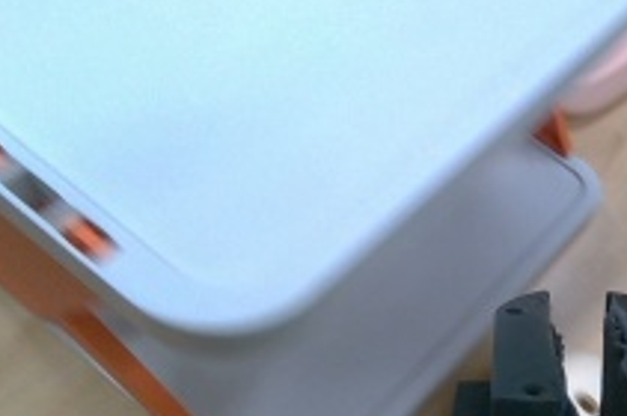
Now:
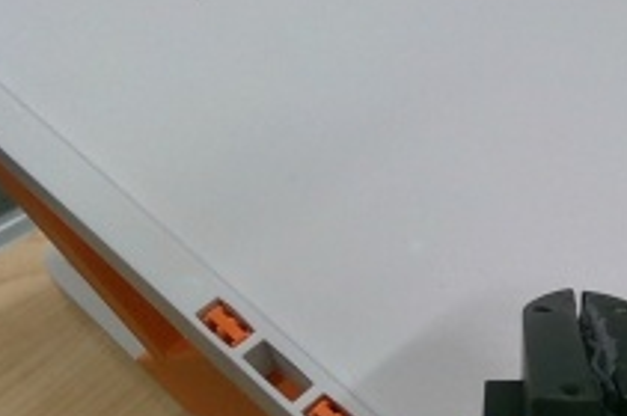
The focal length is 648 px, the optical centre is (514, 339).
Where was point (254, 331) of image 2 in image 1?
[17, 163]
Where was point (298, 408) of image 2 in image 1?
[57, 230]
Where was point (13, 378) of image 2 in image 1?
out of view
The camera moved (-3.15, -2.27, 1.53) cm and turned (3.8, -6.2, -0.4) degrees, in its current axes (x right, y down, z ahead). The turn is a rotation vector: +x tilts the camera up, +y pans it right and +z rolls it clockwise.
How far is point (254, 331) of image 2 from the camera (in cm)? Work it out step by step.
Same point in image 1: (17, 163)
Lens distortion: too large to triangulate
Estimated depth ≈ 11.0 cm
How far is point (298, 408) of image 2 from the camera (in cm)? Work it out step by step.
Same point in image 1: (57, 230)
Lens distortion: small
Without the rotation = (57, 230) rotated by (-3.8, 6.2, 0.4) degrees = (159, 277)
Parallax in x = 159 - 298 = -139 px
Pixels from centre = 159 - 514 = -355 px
Depth = (focal length · move right - pixels from centre · move ahead) / parallax = (648 · (-3.15) - (-355) · 1.53) / (-139) = (-2041.2 - (-543.15)) / (-139) = -1498.05 / (-139) = 10.8 cm
